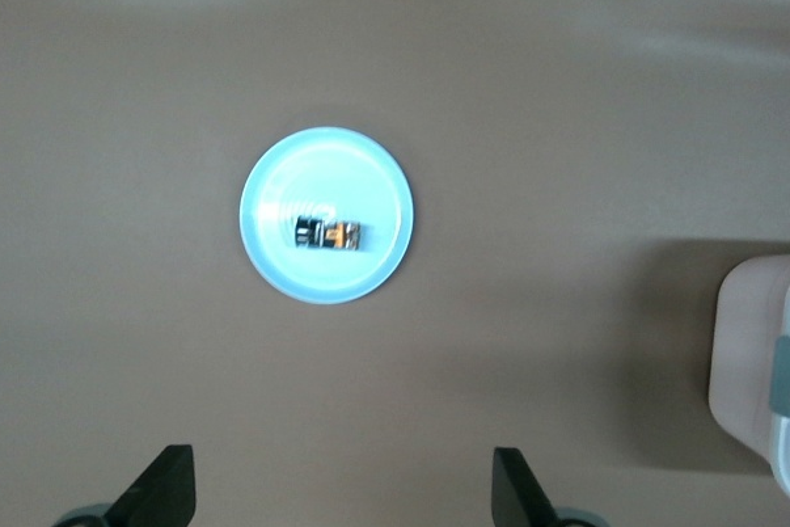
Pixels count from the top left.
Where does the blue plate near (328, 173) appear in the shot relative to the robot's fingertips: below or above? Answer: above
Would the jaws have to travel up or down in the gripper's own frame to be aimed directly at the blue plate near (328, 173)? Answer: up
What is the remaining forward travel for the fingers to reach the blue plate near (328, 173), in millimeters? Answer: 402
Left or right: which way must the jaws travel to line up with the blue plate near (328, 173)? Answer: left
